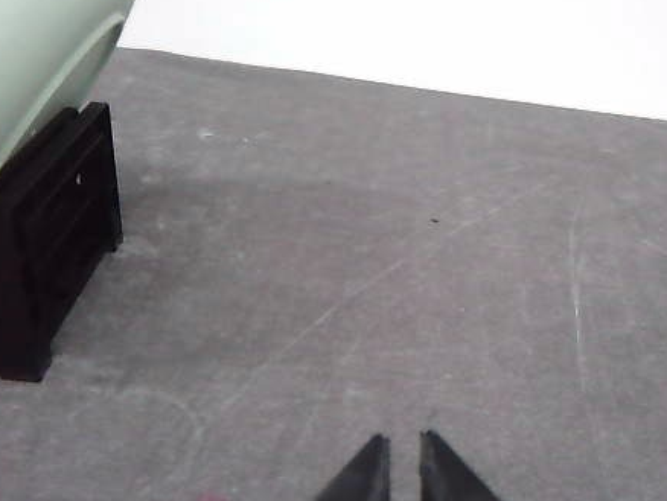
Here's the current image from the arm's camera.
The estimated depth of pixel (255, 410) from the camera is 0.29m.
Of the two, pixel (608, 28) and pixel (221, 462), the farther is pixel (608, 28).
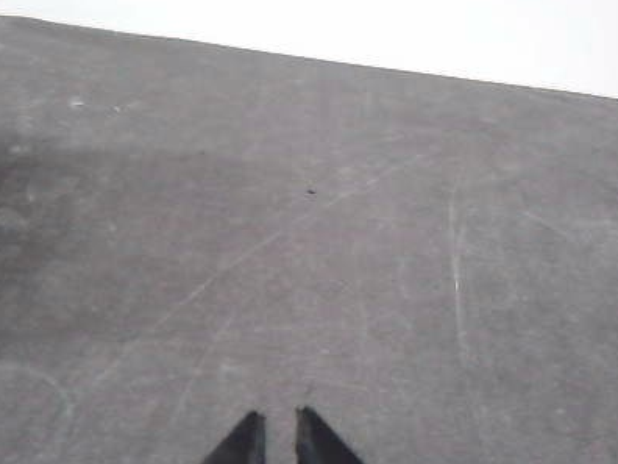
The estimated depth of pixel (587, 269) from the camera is 0.42m.
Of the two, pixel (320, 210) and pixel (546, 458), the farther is pixel (320, 210).
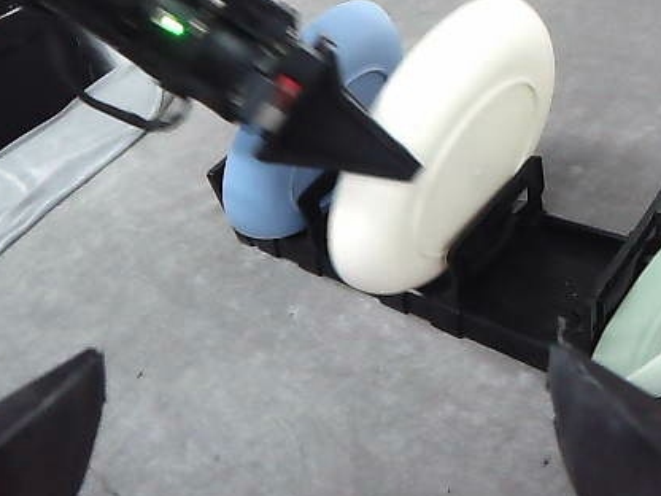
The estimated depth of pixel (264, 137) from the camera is 0.34m.
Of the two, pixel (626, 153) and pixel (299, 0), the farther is pixel (299, 0).
